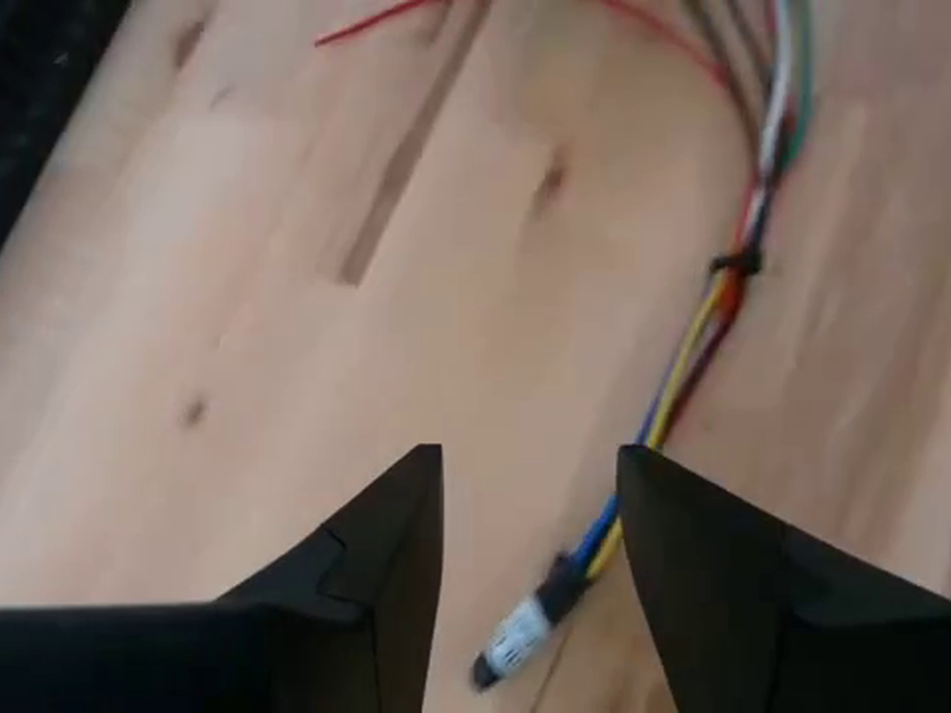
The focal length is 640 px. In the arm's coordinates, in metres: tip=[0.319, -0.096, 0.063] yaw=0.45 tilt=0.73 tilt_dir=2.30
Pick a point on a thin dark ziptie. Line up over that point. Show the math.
Thin dark ziptie: pixel (736, 262)
Where the gripper would land: (579, 519)
Error right in the picture ~ 0.049 m
Error up in the picture ~ 0.071 m
Picture right, in the arm's axes = (cos(yaw), sin(yaw)) = (cos(0.45), sin(0.45)) = (0.900, 0.435)
Picture up, in the arm's axes = (-sin(yaw), cos(yaw)) = (-0.435, 0.900)
Move = error right * picture right + error up * picture up = 0.049 * (0.900, 0.435) + 0.071 * (-0.435, 0.900) = (0.013, 0.085) m
Target = tip + move = (0.319, -0.096) + (0.013, 0.085) = (0.332, -0.011) m
Distance to move = sqrt(0.013**2 + 0.085**2) = 0.086 m
Already lined up (within 0.02 m)? 0.086 >= 0.02, so no
